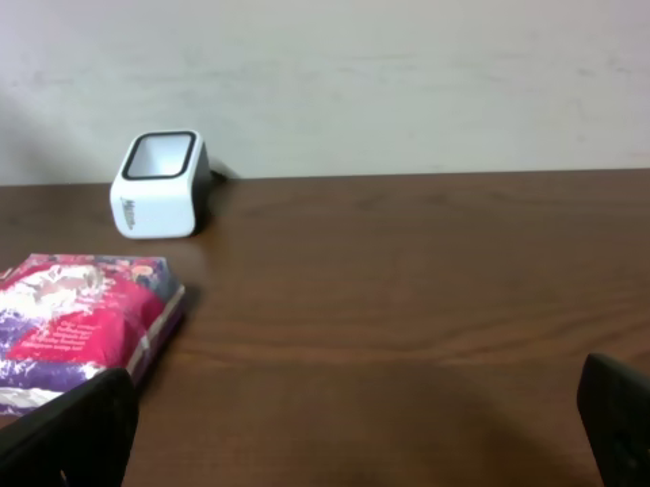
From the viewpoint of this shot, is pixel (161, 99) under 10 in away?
No.
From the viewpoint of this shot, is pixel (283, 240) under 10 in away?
No.
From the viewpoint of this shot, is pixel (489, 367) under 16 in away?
Yes.
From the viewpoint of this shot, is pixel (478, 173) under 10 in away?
No.
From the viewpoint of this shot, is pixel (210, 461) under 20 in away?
Yes.
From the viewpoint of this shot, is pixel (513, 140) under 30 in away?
Yes.
